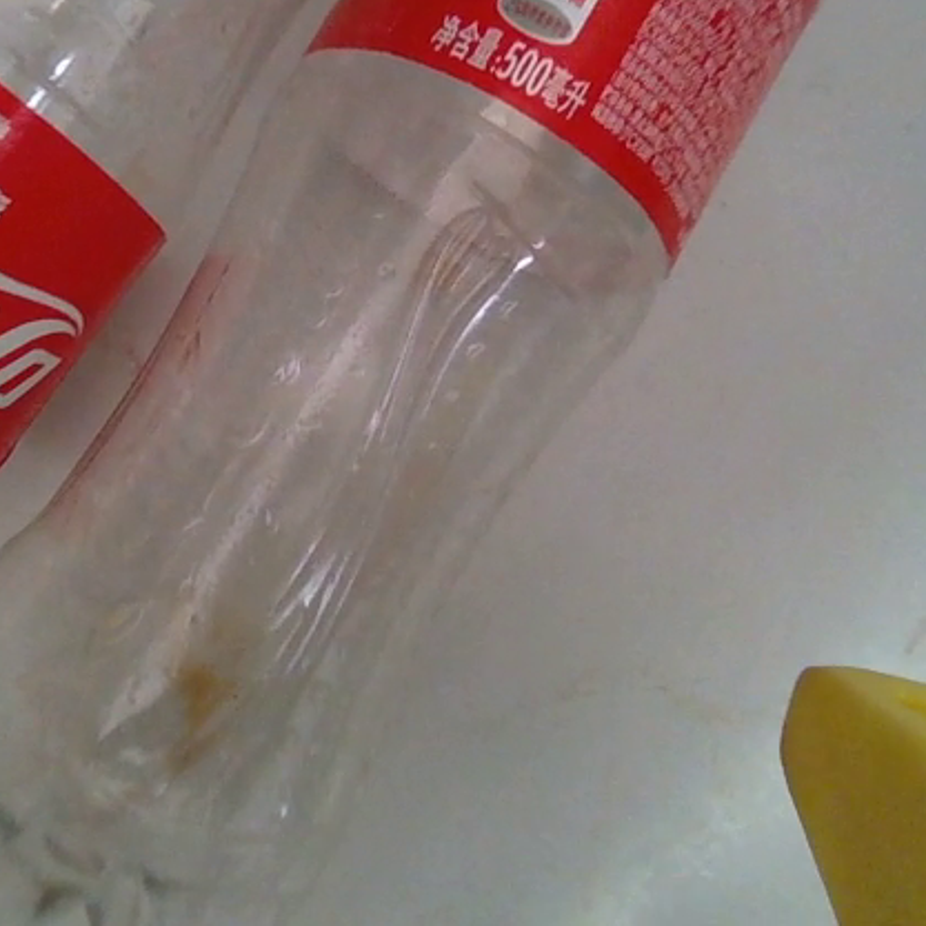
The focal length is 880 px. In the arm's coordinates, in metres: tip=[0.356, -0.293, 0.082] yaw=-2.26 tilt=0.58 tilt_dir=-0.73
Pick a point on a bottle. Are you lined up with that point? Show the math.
Bottle: at (498, 138)
Where the gripper would land: (362, 664)
Offset right in the picture ≈ 0.016 m
Offset up in the picture ≈ 0.065 m
Picture right, in the arm's axes = (cos(yaw), sin(yaw)) = (cos(-2.26), sin(-2.26)) = (-0.636, -0.772)
Picture up, in the arm's axes = (-sin(yaw), cos(yaw)) = (0.772, -0.636)
Move = offset right * picture right + offset up * picture up = 0.016 * (-0.636, -0.772) + 0.065 * (0.772, -0.636) = (0.040, -0.054) m
Goal = tip + move = (0.356, -0.293) + (0.040, -0.054) = (0.396, -0.347) m
Length of the move = sqrt(0.040^2 + (-0.054)^2) = 0.067 m
Lined up (within 0.02 m)? 0.067 >= 0.02, so no
